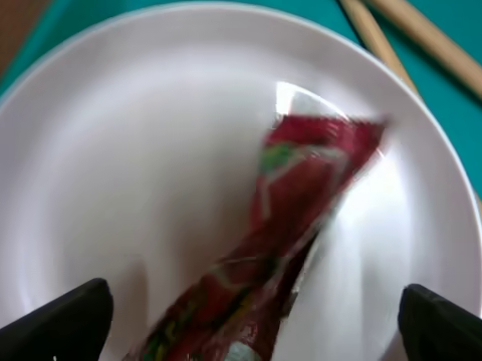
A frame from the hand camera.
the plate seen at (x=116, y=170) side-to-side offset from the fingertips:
5.6 cm to the left
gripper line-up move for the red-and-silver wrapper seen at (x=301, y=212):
1.6 cm to the right / 1.5 cm up
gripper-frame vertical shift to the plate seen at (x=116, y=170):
1.8 cm up
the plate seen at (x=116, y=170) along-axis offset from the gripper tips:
5.1 cm
